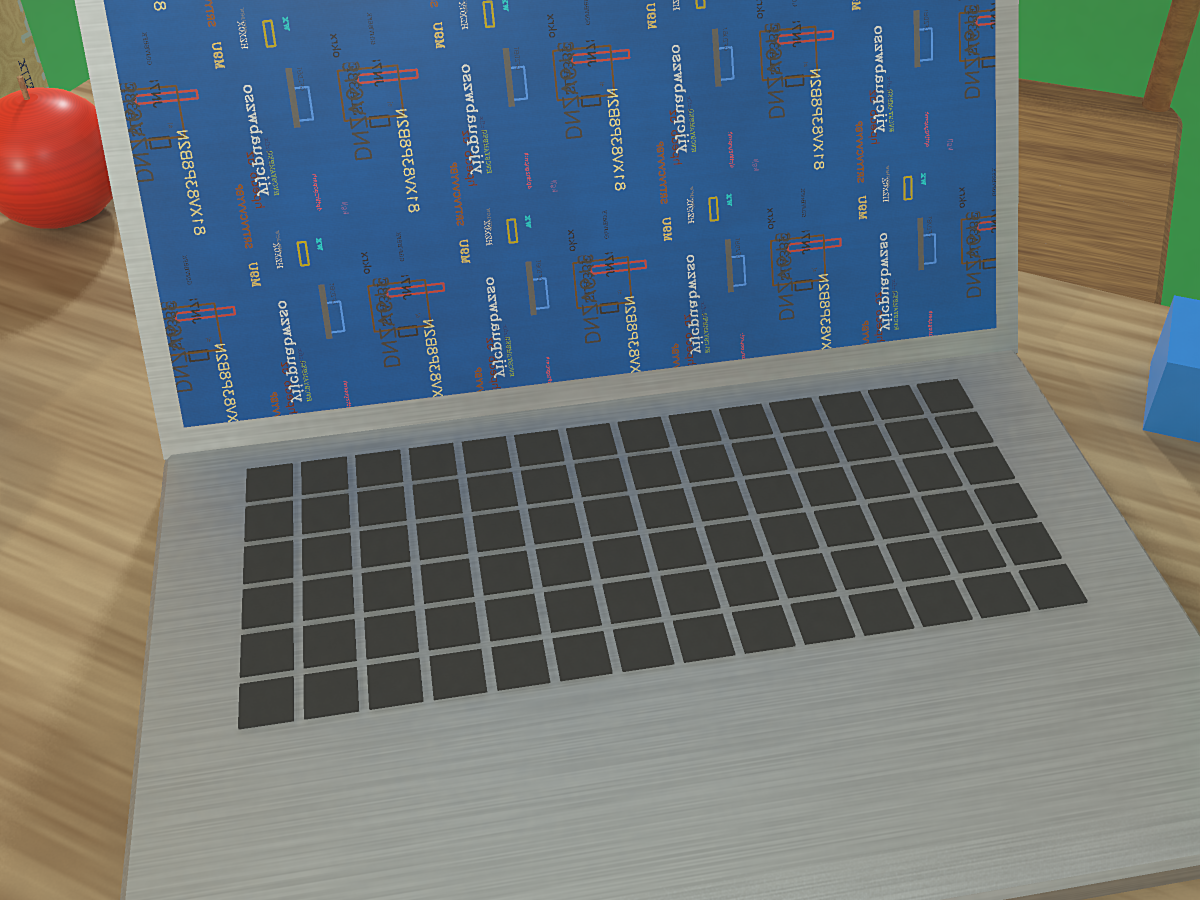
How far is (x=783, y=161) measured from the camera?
473mm

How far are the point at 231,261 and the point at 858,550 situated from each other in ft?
0.771

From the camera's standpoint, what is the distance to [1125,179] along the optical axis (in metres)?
1.282

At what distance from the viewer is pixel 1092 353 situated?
1.717 feet

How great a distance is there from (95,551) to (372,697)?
12.9 cm

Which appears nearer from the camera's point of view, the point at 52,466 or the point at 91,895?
the point at 91,895

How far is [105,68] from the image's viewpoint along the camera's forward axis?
43.2cm

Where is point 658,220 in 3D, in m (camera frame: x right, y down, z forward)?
(0.021, -0.083, 0.472)

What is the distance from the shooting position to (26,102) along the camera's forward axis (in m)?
0.566

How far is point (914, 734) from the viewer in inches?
14.89

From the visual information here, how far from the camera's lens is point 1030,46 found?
249.1 centimetres

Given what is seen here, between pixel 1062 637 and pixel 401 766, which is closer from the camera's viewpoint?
pixel 401 766

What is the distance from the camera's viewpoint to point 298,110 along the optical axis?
444 millimetres

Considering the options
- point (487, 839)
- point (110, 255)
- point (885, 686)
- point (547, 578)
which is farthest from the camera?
point (110, 255)

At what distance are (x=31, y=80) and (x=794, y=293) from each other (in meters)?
0.523

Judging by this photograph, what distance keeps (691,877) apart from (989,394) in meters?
0.229

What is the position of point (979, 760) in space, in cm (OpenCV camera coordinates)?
(10.8, 8.8, 37.2)
